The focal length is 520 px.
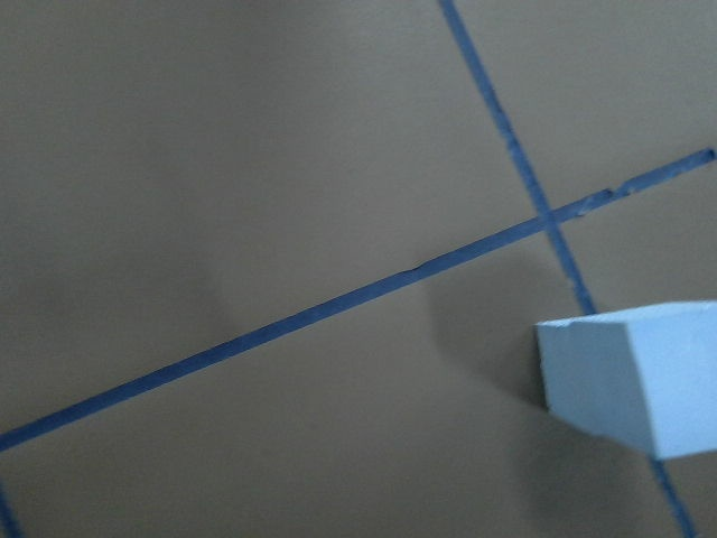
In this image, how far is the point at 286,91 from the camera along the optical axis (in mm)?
341

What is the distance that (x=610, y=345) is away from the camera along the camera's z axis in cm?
24.8

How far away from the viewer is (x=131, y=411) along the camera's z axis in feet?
1.072

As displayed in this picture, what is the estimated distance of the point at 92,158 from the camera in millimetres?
334

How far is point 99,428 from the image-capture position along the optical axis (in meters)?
0.325

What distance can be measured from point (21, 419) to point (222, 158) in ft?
0.676

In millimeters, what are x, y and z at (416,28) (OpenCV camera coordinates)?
(38, -162, 346)

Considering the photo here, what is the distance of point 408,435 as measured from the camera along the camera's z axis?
1.093 feet

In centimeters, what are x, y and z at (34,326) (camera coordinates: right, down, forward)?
(-20.4, 3.4, 32.7)

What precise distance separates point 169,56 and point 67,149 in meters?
0.089

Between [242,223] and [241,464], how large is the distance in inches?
6.01

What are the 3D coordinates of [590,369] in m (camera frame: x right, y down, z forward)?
(0.121, 0.051, 0.271)

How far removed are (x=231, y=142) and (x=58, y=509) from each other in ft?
0.833

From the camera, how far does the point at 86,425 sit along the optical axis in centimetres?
32.5

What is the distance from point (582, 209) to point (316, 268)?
17.9 centimetres

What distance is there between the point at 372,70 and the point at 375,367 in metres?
0.194

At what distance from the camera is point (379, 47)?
0.345 m

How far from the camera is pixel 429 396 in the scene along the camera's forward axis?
0.335 m
